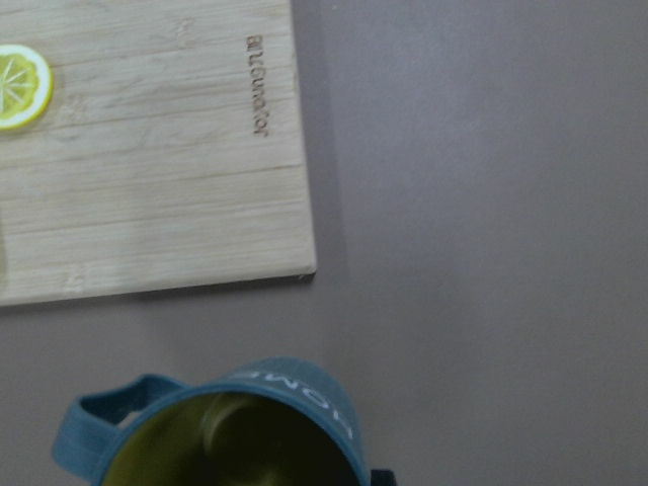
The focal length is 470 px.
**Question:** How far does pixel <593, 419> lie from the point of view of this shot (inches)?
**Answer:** Approximately 10.0 in.

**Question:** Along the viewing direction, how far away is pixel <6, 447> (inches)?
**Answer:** That's 11.0 in.

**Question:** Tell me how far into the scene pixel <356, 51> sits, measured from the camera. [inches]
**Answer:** Close to 12.1 in.

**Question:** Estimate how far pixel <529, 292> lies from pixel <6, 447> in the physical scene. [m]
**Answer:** I get 0.323 m.

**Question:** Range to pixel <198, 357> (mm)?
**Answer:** It's 280 mm away.

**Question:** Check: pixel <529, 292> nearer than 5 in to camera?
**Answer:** No

